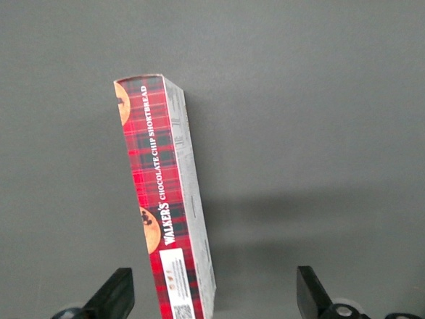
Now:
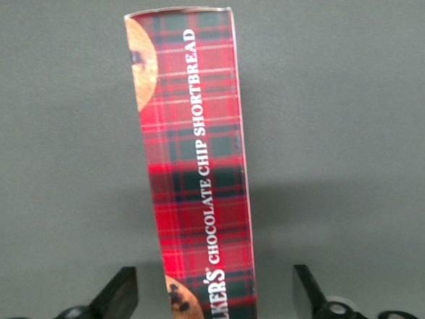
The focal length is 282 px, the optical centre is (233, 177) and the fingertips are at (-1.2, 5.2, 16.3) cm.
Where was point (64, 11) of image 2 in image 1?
[86, 66]
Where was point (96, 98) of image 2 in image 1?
[106, 116]
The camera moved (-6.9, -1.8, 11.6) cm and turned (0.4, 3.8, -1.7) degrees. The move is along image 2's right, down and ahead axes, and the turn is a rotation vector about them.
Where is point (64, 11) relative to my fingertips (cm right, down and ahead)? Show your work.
In image 1: (86, 66)
Lens distortion: small
Without the rotation = (86, 66) rotated by (-0.4, -3.8, 1.7) degrees = (65, 59)
Parallax in y = 59 - 11 = 48 px
Pixels from centre = 59 - 177 = -118 px
Depth = (focal length * move down - pixels from centre * move ahead) / parallax = (282 * (-1.8) - (-118) * 11.6) / 48 = (-507.6 - (-1368.8)) / 48 = 861.2 / 48 = 17.9 cm
Right of the camera = (x - centre x) * depth / focal length = (64 - 233) * 17.9 / 282 = -10.7 cm
Down from the camera = (y - centre y) * depth / focal length = (11 - 177) * 17.9 / 282 = -10.5 cm
Offset = (right, down, depth) - fingertips = (-10.7, -10.5, 17.9) - (-1.2, 5.2, 16.3) = (-9.5, -15.7, 1.6) cm
Between the fingers? no
